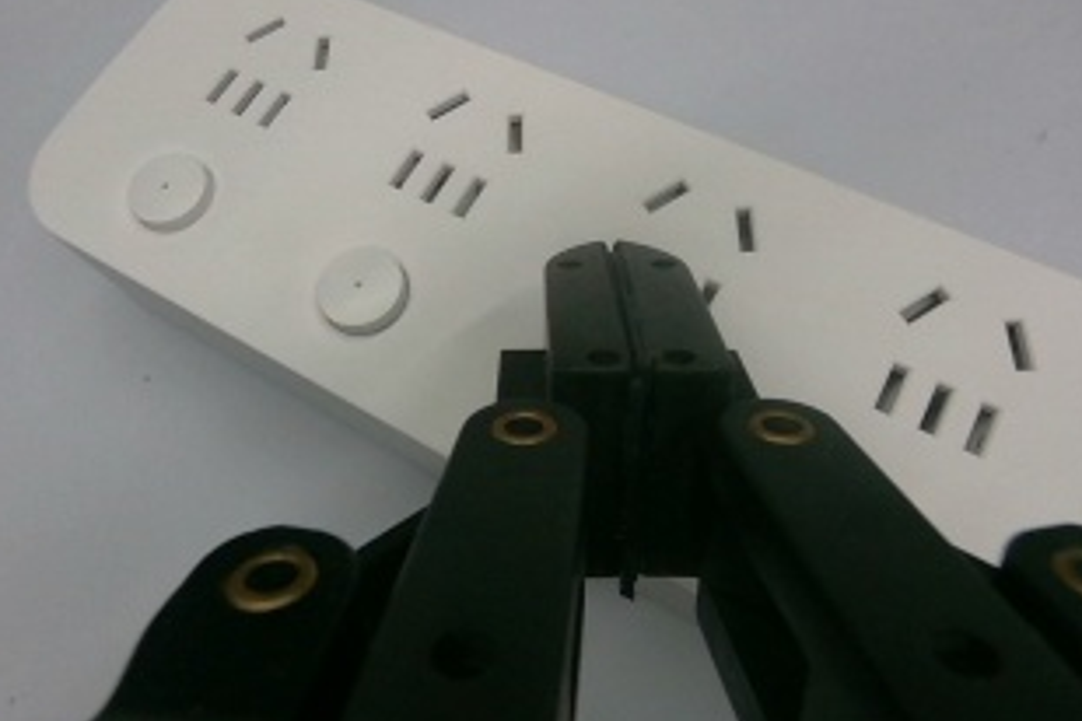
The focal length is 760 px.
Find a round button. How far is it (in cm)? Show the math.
Position in the image: (362, 281)
Opposite edges: (316, 292), (407, 292)
Size in pixels = 407 - 316 = 91 px
Actual size ~ 1.5 cm
Depth = focal length * actual size / size in pixels = 760 * 1.5 / 91 = 12.5 cm
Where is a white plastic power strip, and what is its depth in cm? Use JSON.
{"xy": [316, 166], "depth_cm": 13.1}
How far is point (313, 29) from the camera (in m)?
0.142
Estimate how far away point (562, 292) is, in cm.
9.4
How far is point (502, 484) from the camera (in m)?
0.068
